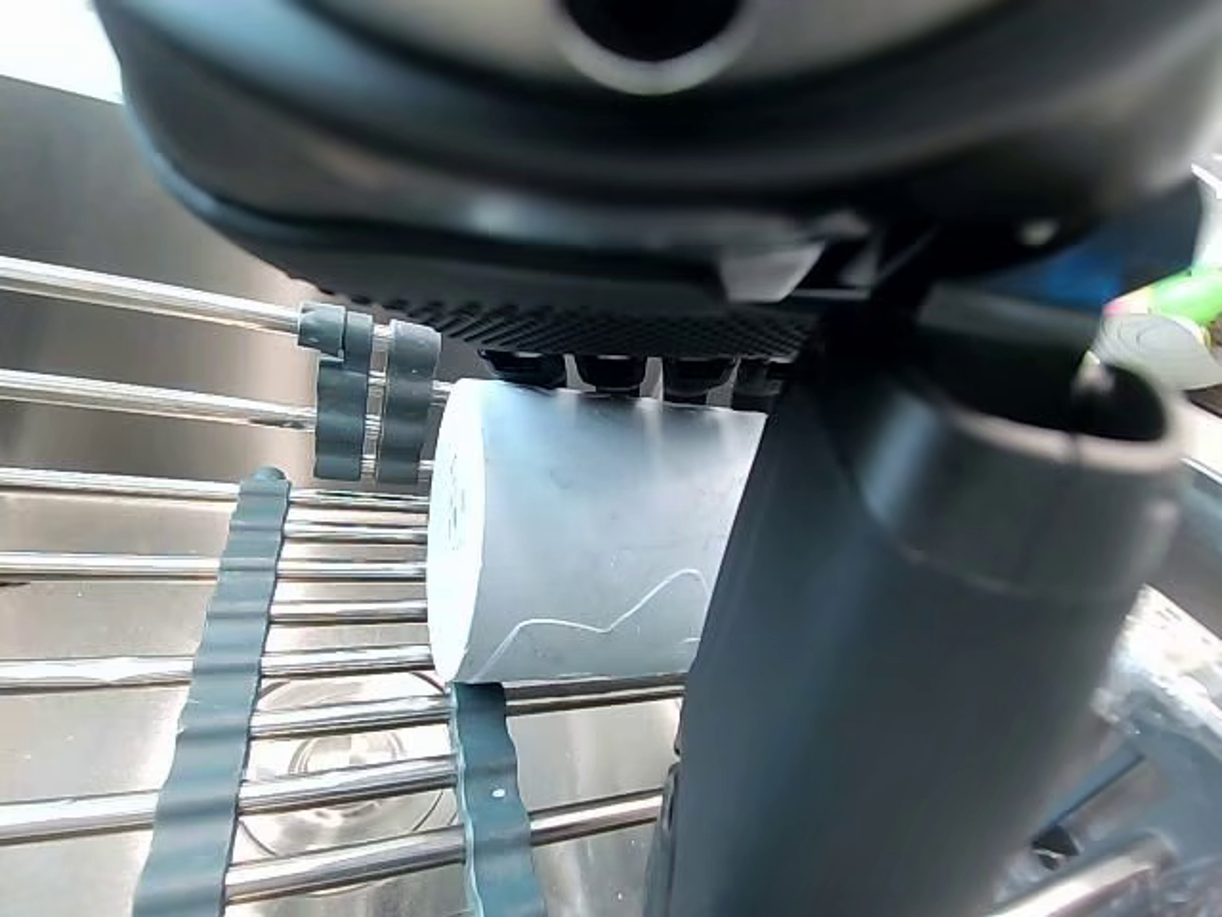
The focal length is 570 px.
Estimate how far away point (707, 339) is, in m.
0.067
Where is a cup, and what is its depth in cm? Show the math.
Position in the image: (575, 554)
Edges: (570, 680), (603, 401)
Span in pixels = sqrt((603 - 570)^2 + (680 - 401)^2) = 281 px
Real span ≈ 4.7 cm
Depth = focal length * real span / span in pixels = 570 * 4.7 / 281 = 9.5 cm
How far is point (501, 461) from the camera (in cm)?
8.7
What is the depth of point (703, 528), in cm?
9.4
